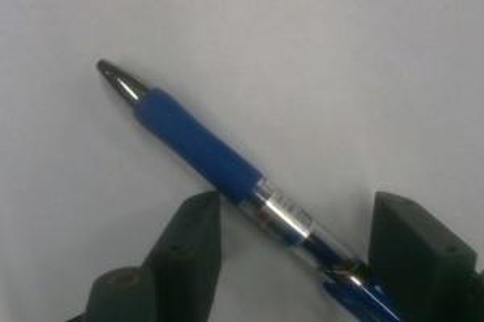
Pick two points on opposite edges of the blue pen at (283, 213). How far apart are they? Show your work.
Physical size ~ 1.1 cm
Endpoints: (268, 231), (294, 202)
Size in the image = sqrt((294 - 268)**2 + (231 - 202)**2) = 39 px
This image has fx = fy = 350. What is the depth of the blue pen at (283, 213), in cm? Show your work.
Depth = focal length * physical size / size in the image = 350 * 1.1 / 39 = 9.9 cm
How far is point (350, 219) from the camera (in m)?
0.111
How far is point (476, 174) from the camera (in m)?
0.112
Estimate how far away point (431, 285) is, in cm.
6.7
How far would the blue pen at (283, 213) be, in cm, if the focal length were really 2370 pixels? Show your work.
Depth = focal length * physical size / size in the image = 2370 * 1.1 / 39 = 66.8 cm
